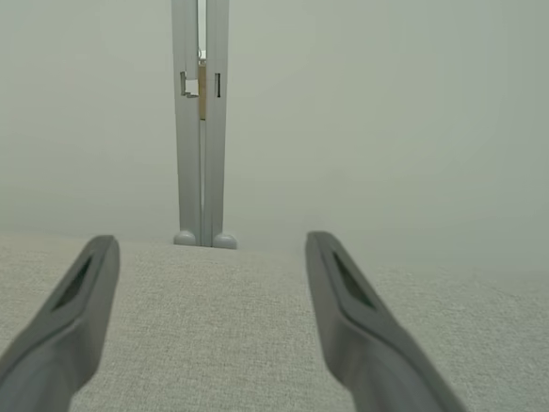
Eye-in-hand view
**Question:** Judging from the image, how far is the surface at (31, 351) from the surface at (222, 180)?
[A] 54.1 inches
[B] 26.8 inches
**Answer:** B

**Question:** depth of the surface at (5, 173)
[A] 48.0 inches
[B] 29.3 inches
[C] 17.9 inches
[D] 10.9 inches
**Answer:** B

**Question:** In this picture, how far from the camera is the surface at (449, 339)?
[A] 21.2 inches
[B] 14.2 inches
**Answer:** B

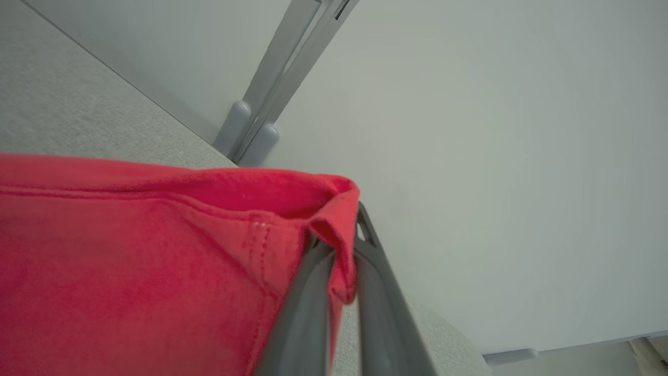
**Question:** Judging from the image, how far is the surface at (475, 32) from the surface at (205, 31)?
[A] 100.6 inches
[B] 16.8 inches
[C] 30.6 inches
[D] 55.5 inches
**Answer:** B

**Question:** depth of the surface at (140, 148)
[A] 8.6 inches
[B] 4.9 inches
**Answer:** A

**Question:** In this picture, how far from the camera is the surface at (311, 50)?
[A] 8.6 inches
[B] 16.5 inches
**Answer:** B

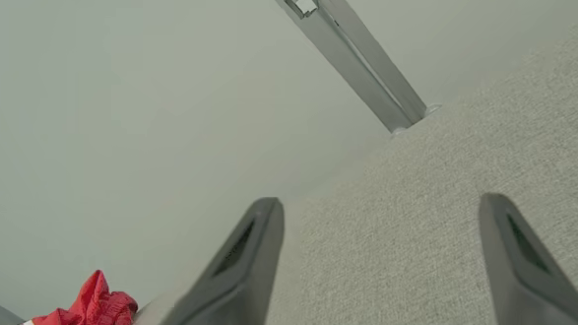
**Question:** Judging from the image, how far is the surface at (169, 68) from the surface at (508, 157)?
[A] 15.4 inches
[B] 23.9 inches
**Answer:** B

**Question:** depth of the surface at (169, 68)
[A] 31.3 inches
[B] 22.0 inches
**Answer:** A

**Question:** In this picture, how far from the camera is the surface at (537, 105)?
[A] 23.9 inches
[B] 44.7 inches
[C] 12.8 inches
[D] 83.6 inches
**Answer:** C

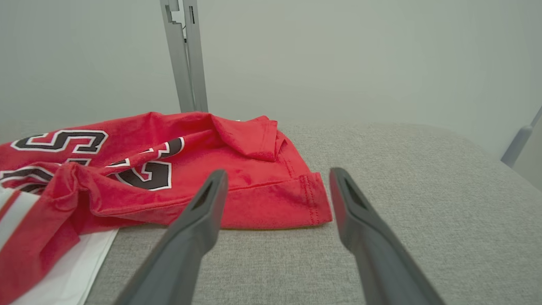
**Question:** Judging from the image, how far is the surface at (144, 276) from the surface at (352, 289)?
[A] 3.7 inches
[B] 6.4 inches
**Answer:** B

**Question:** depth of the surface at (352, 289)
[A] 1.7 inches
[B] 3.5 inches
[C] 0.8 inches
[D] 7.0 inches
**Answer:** D

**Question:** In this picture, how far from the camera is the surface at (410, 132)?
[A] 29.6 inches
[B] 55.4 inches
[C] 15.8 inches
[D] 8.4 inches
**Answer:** C

